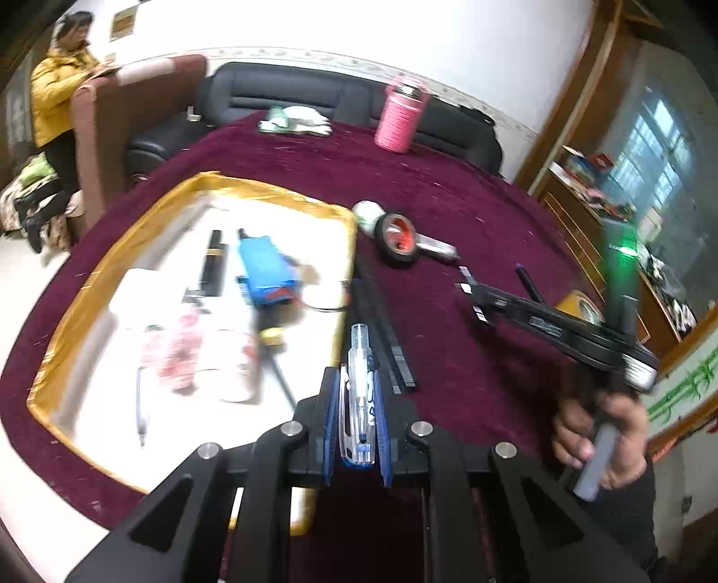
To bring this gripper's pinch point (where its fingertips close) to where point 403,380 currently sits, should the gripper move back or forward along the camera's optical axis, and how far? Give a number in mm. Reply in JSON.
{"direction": "forward", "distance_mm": 79}

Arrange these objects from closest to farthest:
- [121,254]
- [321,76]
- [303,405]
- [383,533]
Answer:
[303,405]
[383,533]
[121,254]
[321,76]

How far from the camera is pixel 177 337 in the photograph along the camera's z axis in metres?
0.150

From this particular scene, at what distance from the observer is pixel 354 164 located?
47.8cm

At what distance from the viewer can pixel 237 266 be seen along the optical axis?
244mm

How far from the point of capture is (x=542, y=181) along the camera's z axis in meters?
1.256

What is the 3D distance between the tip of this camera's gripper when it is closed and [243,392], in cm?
7.9

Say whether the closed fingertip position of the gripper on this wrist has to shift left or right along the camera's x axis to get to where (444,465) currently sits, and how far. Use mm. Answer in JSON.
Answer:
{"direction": "right", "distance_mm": 24}

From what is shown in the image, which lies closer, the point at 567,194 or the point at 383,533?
the point at 383,533

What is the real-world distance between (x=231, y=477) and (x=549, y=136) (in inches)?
79.86

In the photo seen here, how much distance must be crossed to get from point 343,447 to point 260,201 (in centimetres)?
27.3

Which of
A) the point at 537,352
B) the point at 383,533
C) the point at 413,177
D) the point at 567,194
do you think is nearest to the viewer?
the point at 383,533

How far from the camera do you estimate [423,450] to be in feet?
0.236

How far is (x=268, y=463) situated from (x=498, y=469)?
0.202 feet

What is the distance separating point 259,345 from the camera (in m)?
0.196

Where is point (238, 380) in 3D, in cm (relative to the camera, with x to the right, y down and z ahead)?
(-7.0, 4.6, 15.0)

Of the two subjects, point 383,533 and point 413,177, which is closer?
point 383,533

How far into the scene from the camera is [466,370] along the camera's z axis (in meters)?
0.246

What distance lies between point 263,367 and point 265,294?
0.053 m

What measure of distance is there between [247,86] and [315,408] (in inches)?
67.86

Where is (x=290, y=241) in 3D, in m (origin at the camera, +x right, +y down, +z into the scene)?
(-0.072, -0.068, 0.288)

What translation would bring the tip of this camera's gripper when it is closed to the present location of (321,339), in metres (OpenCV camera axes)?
(-0.028, -0.006, 0.091)

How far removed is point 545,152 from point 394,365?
1.899 m

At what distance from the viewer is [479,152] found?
1.391 m

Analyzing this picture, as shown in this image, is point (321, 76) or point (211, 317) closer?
point (211, 317)

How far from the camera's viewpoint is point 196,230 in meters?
0.258

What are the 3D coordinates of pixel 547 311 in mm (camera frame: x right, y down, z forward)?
(120, 5, 145)
